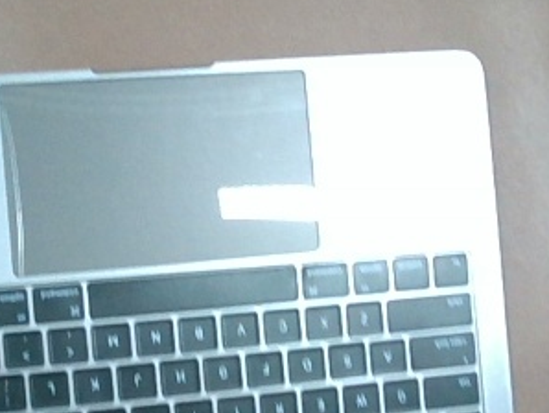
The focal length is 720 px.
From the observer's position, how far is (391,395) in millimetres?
318

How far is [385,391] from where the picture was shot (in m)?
0.318

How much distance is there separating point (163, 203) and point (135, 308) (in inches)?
1.88

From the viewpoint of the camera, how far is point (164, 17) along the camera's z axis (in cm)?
33.5

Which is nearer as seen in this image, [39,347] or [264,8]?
[39,347]

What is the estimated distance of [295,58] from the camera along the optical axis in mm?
339

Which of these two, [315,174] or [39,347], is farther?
[315,174]

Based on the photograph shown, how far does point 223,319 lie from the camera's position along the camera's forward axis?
31.4 cm

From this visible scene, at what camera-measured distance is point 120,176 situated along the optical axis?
0.319m

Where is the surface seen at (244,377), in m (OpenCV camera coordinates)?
(-0.014, 0.076, 0.311)

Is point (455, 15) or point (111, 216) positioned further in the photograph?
point (455, 15)

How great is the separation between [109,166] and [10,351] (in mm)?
91

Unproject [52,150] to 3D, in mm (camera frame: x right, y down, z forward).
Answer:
(-97, -24, 317)

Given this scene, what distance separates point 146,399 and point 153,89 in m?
0.137

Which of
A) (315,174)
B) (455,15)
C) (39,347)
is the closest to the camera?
(39,347)

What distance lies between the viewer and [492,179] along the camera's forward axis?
34.1cm

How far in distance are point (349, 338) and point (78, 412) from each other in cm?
12.4

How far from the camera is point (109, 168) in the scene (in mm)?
319

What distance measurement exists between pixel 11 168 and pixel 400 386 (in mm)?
198

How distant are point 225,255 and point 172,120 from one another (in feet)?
0.211

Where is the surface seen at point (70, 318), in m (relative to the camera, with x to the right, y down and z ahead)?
(-0.089, 0.049, 0.307)

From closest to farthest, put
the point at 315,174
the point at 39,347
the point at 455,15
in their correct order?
the point at 39,347, the point at 315,174, the point at 455,15

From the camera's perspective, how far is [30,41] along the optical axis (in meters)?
0.328
